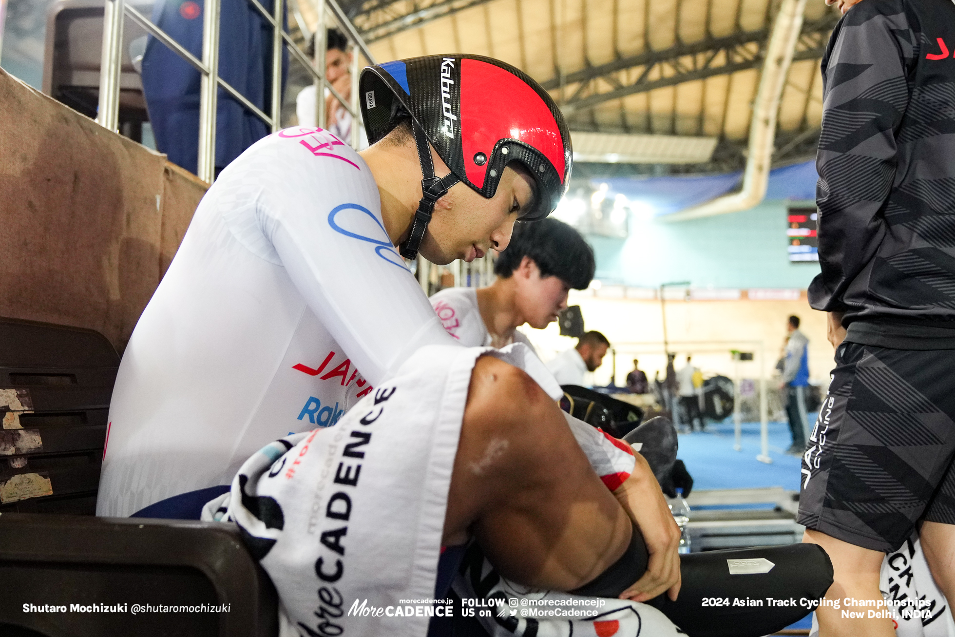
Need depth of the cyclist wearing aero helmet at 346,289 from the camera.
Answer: 86 centimeters
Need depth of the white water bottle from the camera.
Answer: 166 centimeters
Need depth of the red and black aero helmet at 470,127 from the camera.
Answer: 101 centimeters
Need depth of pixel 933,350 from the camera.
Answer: 105 centimeters
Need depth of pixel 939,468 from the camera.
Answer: 105 centimeters
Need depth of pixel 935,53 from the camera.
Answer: 109 centimeters
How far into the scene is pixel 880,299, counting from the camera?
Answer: 107 centimeters
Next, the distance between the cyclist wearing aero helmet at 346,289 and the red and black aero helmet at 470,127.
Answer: 30 centimeters
